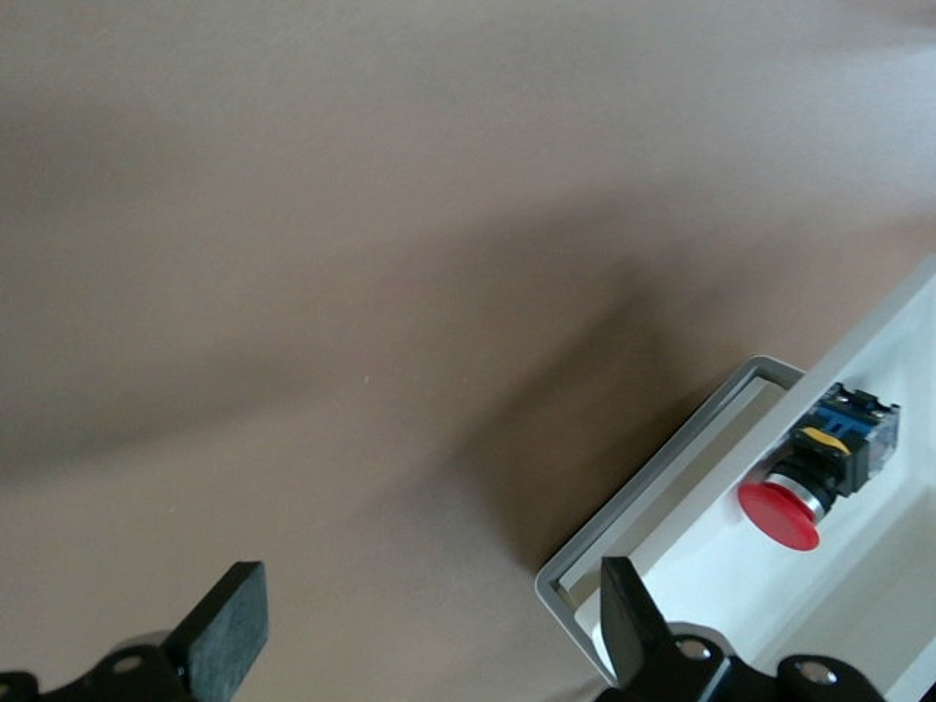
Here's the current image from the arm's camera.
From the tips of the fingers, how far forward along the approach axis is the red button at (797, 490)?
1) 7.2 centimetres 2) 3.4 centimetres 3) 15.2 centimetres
3) 15.2 centimetres
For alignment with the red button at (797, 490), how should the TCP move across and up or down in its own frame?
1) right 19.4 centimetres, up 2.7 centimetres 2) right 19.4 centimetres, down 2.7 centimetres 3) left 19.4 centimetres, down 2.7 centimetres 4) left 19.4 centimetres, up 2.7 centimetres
2) right 19.4 centimetres, down 2.7 centimetres
